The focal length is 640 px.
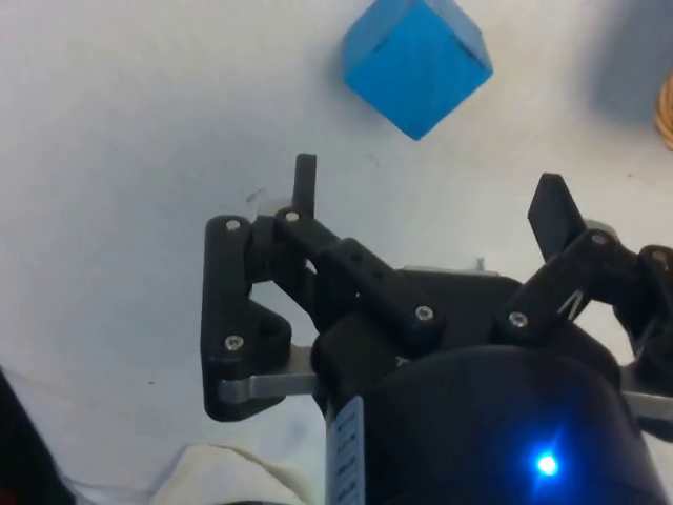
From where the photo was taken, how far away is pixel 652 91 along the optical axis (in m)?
0.347

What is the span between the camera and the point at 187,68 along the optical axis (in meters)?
0.346

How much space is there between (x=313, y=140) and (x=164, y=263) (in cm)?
14.4

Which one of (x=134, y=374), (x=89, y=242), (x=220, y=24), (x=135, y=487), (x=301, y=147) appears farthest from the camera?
(x=135, y=487)

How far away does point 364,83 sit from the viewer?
29.6cm

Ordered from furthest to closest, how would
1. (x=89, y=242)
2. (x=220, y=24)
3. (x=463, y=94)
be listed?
(x=89, y=242)
(x=220, y=24)
(x=463, y=94)

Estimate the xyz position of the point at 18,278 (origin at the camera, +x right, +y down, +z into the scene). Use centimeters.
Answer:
(-22.5, 1.0, 45.3)

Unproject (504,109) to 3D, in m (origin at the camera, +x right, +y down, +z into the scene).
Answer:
(0.092, -0.086, 0.357)

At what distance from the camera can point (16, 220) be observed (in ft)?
1.373

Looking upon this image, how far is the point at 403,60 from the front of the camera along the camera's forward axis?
28.7cm

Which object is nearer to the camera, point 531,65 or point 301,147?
point 531,65

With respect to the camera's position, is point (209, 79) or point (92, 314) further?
point (92, 314)

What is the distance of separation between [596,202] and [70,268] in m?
0.350

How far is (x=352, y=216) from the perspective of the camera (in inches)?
16.10

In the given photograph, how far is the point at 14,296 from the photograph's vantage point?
18.30 inches

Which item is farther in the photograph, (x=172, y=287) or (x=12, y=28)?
(x=172, y=287)

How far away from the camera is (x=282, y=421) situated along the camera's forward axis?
560 millimetres

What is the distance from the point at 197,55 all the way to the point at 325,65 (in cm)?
6.8

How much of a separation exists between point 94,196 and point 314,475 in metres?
0.347

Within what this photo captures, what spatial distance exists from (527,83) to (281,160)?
0.145 meters

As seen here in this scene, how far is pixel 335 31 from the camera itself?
33.0 centimetres

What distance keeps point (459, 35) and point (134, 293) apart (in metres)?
0.294

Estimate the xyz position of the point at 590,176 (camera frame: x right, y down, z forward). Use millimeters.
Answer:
(150, -52, 384)
